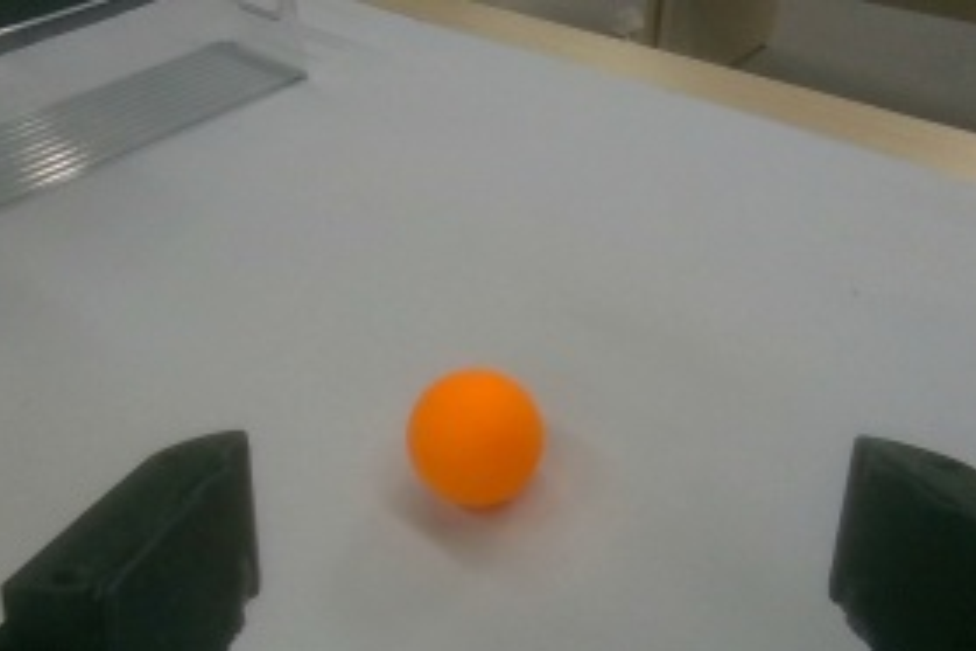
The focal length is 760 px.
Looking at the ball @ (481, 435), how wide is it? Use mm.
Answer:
Approximately 41 mm
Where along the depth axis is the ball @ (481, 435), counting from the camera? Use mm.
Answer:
Approximately 214 mm
